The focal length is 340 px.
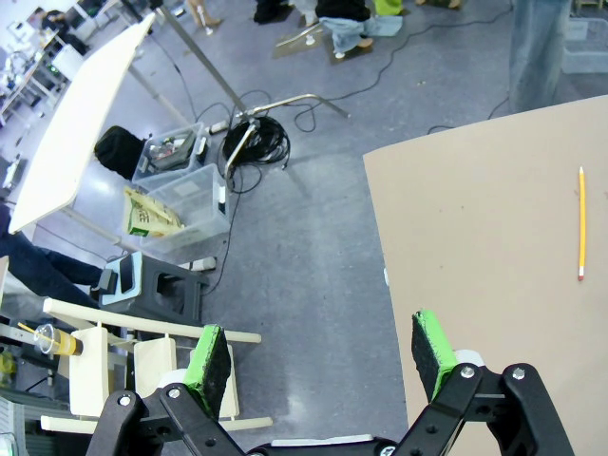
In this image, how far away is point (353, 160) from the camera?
1665mm

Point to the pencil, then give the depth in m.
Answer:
(582, 224), 0.376 m

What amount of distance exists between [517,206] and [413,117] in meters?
1.34

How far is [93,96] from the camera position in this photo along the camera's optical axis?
1.28m

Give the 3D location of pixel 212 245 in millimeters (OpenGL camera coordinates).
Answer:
(-487, -69, -1795)

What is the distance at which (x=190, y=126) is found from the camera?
2.04 metres

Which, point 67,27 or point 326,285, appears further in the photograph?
point 67,27

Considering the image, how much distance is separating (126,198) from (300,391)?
134.5 centimetres

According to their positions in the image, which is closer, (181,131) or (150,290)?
(150,290)

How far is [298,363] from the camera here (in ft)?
4.53

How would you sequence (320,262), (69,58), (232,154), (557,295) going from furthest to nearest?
(69,58), (232,154), (320,262), (557,295)

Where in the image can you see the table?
(475,208)

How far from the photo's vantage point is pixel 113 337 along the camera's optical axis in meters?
1.24

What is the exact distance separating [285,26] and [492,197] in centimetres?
258.4

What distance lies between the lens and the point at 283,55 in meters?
2.25

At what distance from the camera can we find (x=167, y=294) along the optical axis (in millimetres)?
1718

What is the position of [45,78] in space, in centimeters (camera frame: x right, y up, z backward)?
(-419.6, 250.4, -404.0)

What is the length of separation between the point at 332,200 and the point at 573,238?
1.27 meters

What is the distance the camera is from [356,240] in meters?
1.50
